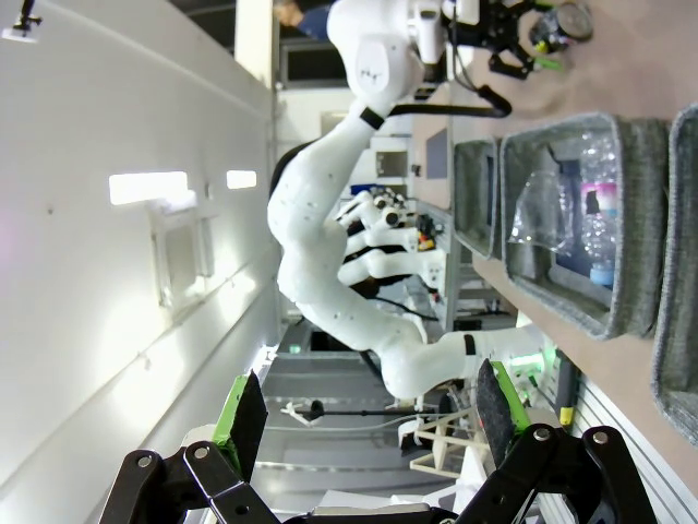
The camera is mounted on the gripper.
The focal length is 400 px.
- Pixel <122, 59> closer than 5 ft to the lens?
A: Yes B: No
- B: No
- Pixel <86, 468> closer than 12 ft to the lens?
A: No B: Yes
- B: Yes
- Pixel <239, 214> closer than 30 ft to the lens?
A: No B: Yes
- B: Yes
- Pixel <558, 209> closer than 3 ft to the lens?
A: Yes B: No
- A: Yes
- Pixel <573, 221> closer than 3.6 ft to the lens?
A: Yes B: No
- A: Yes
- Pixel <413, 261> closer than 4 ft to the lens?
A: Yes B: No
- B: No
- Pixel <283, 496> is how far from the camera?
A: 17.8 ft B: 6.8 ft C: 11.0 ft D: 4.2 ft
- C: 11.0 ft
